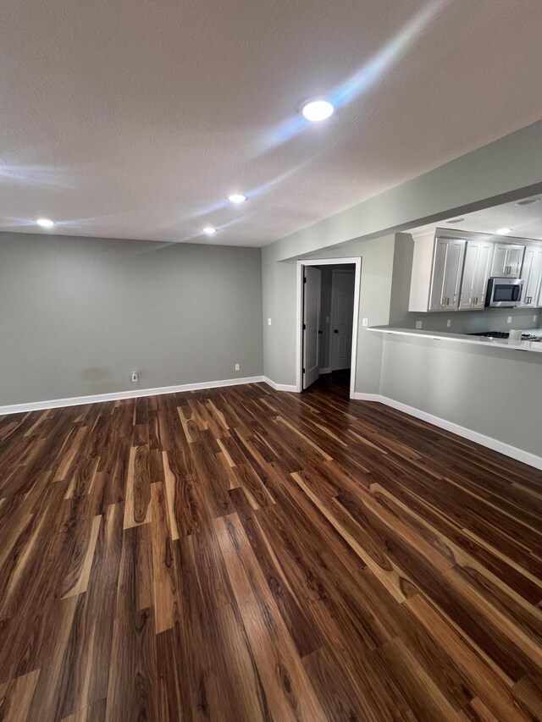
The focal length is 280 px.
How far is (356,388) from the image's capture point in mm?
4500

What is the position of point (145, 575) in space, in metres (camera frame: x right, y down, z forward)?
(-0.74, 1.26, 1.66)

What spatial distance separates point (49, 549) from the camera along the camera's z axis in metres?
1.83

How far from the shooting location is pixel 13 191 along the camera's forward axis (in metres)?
2.34

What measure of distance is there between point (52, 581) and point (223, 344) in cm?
387

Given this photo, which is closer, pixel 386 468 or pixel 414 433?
pixel 386 468

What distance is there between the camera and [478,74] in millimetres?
1167

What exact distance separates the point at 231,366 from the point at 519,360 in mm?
4053

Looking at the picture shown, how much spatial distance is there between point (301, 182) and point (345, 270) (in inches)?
156

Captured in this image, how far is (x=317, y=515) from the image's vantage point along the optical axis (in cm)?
211

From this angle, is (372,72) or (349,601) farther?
(349,601)

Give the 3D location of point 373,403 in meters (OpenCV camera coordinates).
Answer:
(1.59, 0.65, 4.34)

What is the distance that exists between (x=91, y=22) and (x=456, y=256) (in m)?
4.73

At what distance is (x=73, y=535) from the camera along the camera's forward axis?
77.0 inches

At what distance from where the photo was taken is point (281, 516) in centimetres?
210

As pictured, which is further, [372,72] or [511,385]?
[511,385]

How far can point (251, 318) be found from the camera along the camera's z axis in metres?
5.25

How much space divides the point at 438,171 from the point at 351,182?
598 millimetres

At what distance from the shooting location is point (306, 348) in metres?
4.87

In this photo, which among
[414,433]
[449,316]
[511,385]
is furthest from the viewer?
[449,316]

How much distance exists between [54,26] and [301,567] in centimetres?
265

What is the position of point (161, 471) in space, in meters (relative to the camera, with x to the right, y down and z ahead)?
(-1.05, 1.05, 2.68)

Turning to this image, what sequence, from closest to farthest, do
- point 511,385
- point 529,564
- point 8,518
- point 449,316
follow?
point 529,564
point 8,518
point 511,385
point 449,316
